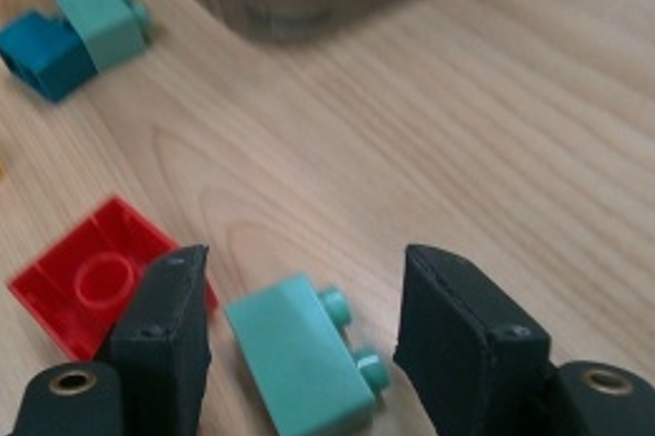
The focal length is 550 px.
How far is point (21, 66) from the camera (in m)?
0.18
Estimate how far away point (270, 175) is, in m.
0.15
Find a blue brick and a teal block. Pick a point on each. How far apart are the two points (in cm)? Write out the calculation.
Blue brick: pixel (36, 44), depth ~ 18.0 cm
Teal block: pixel (318, 384), depth ~ 10.7 cm
Offset across the image ~ 12.8 cm
Depth offset = 18.0 - 10.7 = 7.3 cm
Total distance = sqrt(offset across the image**2 + depth offset**2) = sqrt(12.8**2 + 7.3**2) = 14.7 cm
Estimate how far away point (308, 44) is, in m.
0.18
